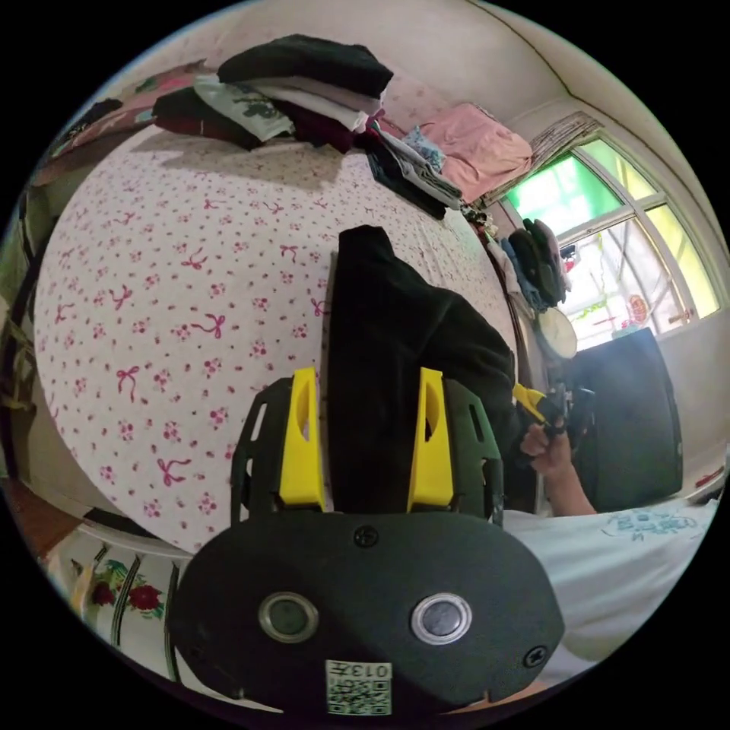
- I want the one farther from the camera, the surface at (212, 310) or the surface at (439, 192).
- the surface at (439, 192)
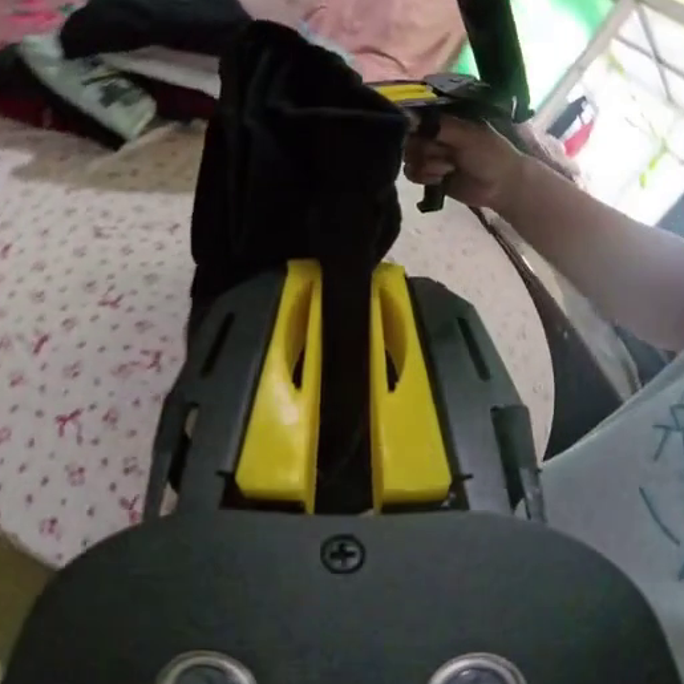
- I want the one farther from the camera, the surface at (545, 28) or the surface at (566, 361).
- the surface at (545, 28)
